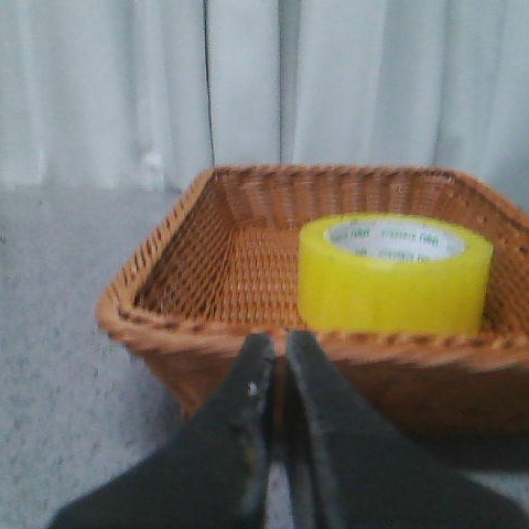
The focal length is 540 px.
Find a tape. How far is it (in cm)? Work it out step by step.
Position in the image: (379, 272)
Endpoints: (298, 271), (487, 275)
Apparent size = sqrt((487 - 298)^2 + (275 - 271)^2) = 189 px
Actual size ≈ 10.4 cm
Distance from the camera = focal length * actual size / apparent size = 540 * 10.4 / 189 = 29.7 cm
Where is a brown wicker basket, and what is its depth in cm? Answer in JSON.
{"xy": [209, 280], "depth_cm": 36.1}
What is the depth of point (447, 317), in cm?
28.6
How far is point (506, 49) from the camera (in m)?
0.591
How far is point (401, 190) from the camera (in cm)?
50.8
